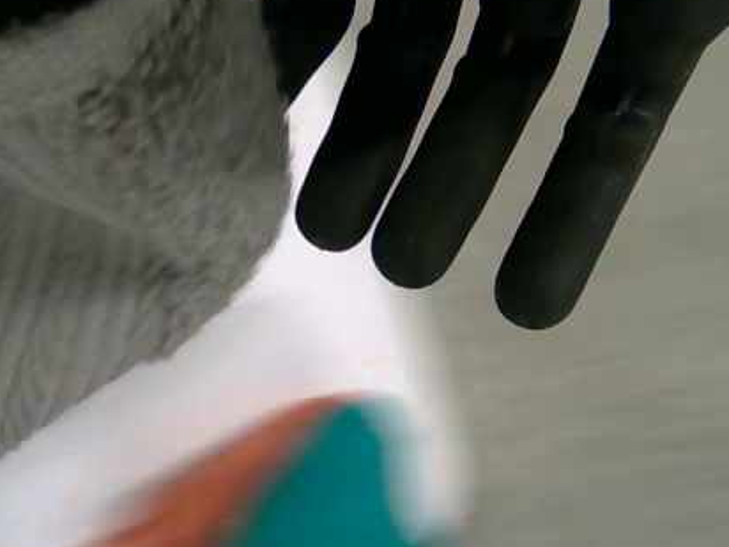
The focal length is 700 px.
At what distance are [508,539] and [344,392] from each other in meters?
0.35

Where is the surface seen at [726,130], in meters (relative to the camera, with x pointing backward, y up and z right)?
(-0.542, 0.107, 0.271)

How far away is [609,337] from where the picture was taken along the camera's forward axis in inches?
24.30

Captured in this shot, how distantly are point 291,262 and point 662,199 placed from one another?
319 millimetres

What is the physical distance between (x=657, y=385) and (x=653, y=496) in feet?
0.35

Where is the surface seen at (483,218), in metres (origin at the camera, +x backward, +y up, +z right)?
(-0.644, 0.049, 0.108)

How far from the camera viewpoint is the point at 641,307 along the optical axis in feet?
1.97

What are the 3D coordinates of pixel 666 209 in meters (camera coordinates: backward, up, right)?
(-0.574, 0.051, 0.241)

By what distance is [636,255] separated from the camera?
1.942ft

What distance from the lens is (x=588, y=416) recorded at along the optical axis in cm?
64.2

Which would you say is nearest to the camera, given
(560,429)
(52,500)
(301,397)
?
(52,500)

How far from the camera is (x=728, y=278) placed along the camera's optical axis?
564 millimetres

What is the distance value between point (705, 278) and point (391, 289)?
252 mm

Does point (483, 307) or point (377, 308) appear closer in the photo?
point (377, 308)

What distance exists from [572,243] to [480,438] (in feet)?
1.82

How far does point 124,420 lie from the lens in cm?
30.6

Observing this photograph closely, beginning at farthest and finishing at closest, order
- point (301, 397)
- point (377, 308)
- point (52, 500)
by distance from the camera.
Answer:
point (377, 308) > point (301, 397) > point (52, 500)

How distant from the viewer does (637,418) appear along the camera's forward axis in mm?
622

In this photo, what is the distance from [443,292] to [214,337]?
12.42 inches

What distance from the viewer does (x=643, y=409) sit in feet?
2.02

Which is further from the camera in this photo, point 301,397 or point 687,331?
point 687,331

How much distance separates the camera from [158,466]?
316mm

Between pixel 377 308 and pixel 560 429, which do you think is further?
pixel 560 429
